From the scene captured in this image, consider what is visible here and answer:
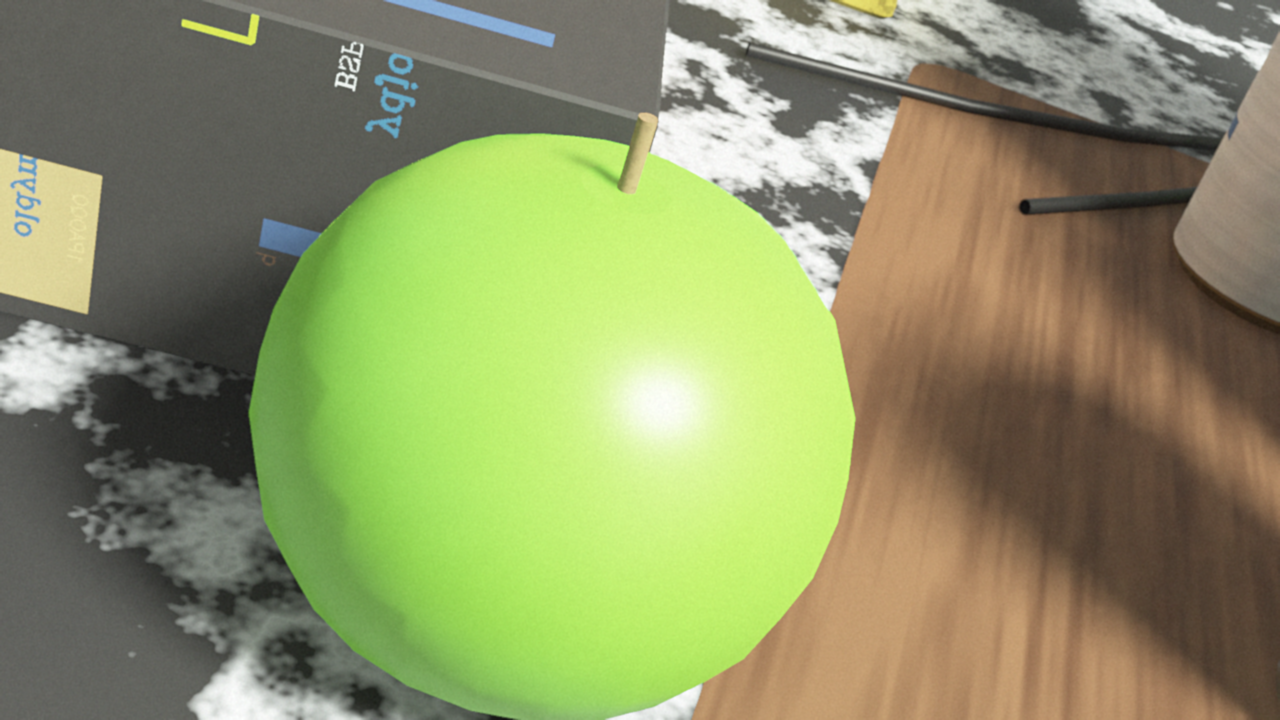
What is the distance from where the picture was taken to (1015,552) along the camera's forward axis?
0.30m

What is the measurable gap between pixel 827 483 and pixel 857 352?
0.442ft

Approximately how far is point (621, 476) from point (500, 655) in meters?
0.03

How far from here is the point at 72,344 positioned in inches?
10.72

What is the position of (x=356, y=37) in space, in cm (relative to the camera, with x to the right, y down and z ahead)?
(-4.2, -4.8, 24.4)

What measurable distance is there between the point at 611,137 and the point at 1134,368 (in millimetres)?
168

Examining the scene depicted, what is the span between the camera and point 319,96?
24.9 cm

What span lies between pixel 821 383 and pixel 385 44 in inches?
3.46

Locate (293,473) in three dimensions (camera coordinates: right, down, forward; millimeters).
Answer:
(-42, 14, 199)

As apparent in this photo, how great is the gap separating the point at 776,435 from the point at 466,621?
1.69 inches

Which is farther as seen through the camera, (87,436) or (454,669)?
(87,436)

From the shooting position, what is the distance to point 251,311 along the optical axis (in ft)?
0.89

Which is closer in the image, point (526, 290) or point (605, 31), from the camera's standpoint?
point (526, 290)

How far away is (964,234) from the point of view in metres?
0.40

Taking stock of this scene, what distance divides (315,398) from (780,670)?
9.4 centimetres

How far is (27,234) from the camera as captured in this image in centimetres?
26.5

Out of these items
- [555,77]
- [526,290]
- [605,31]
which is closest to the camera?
[526,290]

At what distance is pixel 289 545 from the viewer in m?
0.21

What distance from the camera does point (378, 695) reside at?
228 mm

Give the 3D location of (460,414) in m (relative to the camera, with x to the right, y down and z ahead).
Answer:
(-0.020, 0.006, 0.186)

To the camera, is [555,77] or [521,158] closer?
[521,158]

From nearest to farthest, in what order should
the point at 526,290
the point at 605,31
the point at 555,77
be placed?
the point at 526,290 < the point at 555,77 < the point at 605,31

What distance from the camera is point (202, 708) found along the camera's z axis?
0.22 metres
